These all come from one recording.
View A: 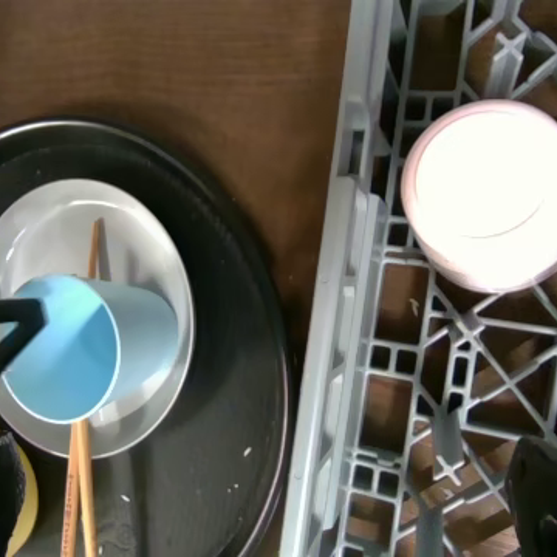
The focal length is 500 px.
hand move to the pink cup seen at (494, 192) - 3 in to the right, 1 in up and 4 in forward
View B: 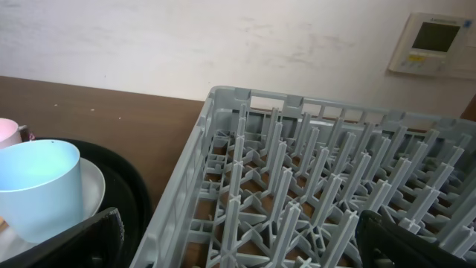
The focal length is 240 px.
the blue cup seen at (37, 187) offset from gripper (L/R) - 7 in to the left
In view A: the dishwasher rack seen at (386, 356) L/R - right
